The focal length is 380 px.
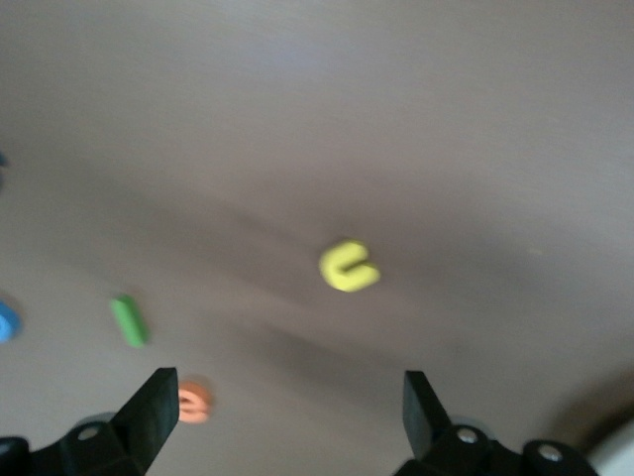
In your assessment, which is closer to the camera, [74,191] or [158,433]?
[158,433]

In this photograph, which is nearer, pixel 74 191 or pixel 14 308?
pixel 74 191

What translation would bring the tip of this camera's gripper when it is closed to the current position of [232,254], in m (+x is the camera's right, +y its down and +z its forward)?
(-0.038, -0.052, 0.050)

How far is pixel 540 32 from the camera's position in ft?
0.547

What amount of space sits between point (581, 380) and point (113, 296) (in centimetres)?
27.7

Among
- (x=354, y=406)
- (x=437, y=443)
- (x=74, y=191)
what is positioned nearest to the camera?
(x=437, y=443)

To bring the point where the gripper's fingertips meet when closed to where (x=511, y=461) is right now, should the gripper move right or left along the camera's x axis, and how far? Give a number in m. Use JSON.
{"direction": "right", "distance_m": 0.062}

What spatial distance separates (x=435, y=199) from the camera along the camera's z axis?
0.635 feet

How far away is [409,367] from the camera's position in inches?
8.85

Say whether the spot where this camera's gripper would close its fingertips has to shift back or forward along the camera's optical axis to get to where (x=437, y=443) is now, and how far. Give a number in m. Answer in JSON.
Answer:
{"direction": "back", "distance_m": 0.062}

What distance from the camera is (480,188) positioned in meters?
0.190

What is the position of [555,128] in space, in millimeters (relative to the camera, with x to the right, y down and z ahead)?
(110, -52, 178)

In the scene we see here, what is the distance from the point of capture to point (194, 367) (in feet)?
0.787

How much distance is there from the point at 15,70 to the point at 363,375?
249 millimetres

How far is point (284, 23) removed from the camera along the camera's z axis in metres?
0.176

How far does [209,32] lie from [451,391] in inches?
9.20

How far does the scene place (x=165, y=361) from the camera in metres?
0.241

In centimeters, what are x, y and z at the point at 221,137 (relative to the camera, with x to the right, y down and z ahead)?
(-5.0, -5.2, 19.4)

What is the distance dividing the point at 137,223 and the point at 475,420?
9.09 inches

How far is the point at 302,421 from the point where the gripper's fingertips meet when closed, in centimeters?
9.9

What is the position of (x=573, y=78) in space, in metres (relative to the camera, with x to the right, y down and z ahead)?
(0.114, -0.072, 0.171)

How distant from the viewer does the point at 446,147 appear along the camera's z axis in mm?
185

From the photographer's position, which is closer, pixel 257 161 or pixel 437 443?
pixel 437 443

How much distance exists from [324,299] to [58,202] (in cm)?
15.9

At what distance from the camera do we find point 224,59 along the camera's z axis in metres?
0.183

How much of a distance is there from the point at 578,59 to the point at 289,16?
0.428 ft

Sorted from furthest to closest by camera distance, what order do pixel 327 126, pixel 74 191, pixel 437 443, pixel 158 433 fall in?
pixel 74 191, pixel 327 126, pixel 158 433, pixel 437 443
